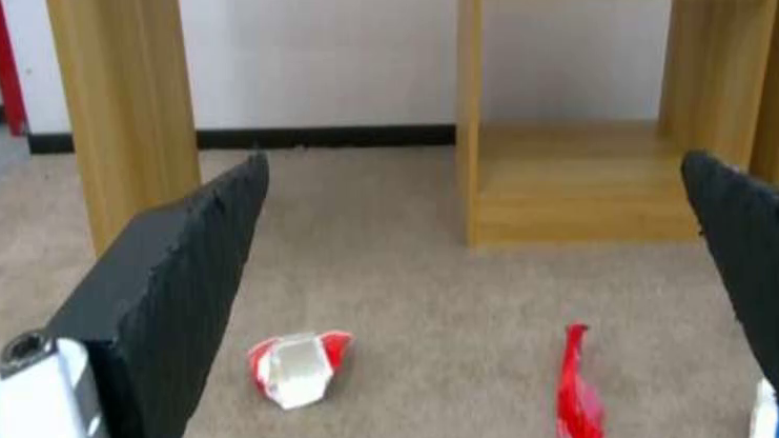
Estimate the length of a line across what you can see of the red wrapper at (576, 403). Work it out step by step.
True span ~ 5.7 cm
Edge pixels: (557, 403), (599, 403)
Apparent span = 599 - 557 = 42 px
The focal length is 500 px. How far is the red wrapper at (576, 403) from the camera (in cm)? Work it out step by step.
Distance = focal length * true span / apparent span = 500 * 5.7 / 42 = 67.9 cm
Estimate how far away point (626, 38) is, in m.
1.42
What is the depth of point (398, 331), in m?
0.84
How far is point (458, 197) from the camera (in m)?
1.21
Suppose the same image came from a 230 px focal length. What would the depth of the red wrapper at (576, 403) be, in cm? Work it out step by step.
Distance = focal length * true span / apparent span = 230 * 5.7 / 42 = 31.2 cm
